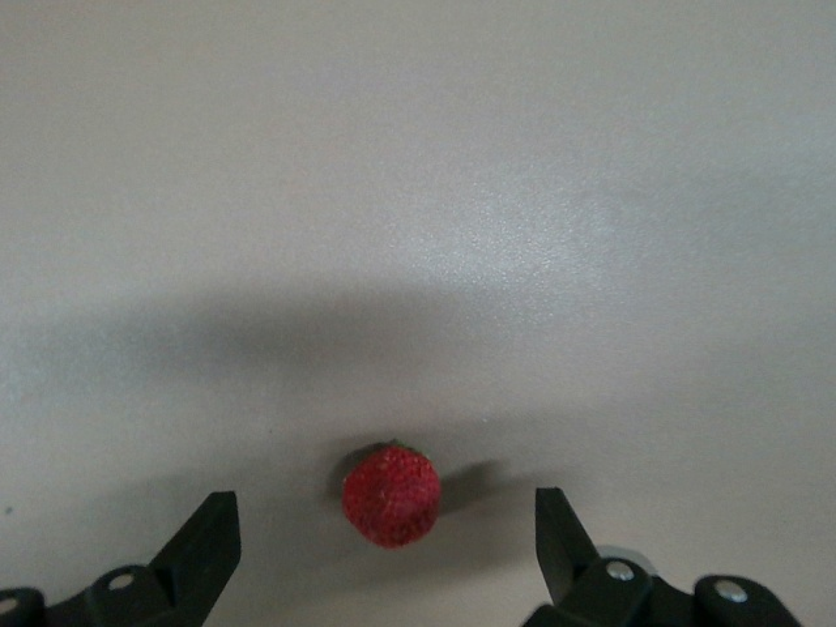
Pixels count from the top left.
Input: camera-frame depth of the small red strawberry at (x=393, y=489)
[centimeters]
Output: 16.0cm
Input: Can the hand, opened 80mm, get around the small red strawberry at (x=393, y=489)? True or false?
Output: true
